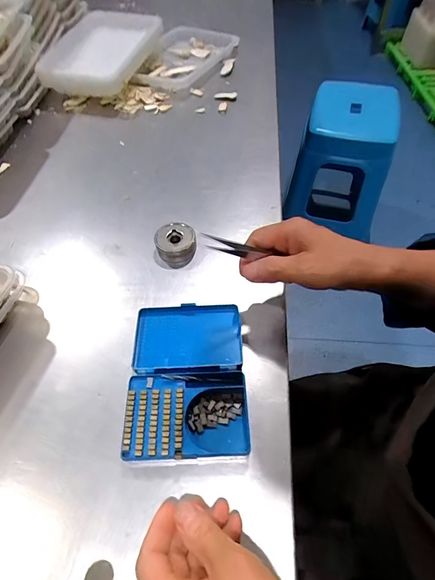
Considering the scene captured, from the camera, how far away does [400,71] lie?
2188 mm

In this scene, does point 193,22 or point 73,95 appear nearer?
point 73,95

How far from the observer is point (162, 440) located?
0.883ft

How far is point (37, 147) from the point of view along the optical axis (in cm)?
55.2

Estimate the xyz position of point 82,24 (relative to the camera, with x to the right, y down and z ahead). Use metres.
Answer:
(-0.293, -0.577, 0.730)

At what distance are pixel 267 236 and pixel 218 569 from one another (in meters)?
0.246

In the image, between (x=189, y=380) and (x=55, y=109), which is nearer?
(x=189, y=380)

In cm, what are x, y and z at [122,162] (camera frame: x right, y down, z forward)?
(-14.9, -20.0, 52.6)

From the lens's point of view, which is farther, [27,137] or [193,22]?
[193,22]

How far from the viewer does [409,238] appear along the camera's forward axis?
58.94 inches

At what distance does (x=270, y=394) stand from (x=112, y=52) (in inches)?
32.59

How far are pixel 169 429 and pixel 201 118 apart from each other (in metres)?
0.510

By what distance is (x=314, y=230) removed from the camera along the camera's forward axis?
30.0cm

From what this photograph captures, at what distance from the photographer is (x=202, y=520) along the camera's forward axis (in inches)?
8.79

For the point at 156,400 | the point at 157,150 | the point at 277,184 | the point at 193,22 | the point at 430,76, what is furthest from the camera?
the point at 430,76

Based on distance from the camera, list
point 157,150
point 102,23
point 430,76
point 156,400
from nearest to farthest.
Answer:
point 156,400 → point 157,150 → point 102,23 → point 430,76

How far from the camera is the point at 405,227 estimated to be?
57.62 inches

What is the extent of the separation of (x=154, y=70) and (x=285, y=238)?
555mm

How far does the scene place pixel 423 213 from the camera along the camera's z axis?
4.782ft

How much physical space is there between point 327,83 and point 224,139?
75.0 centimetres

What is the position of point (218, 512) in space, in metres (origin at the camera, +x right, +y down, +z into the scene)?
(0.001, 0.166, 0.251)

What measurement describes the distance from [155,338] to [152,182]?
268mm

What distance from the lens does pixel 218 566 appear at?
0.195 meters
